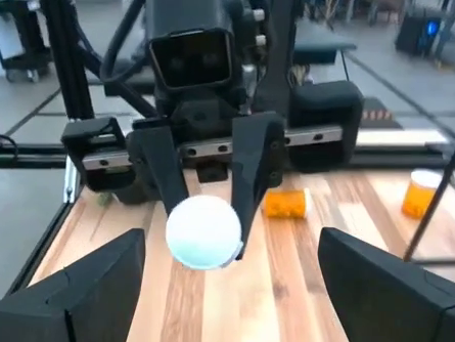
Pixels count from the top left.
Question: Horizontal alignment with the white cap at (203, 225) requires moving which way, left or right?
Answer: left

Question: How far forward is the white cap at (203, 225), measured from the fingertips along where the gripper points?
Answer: about 0.9cm

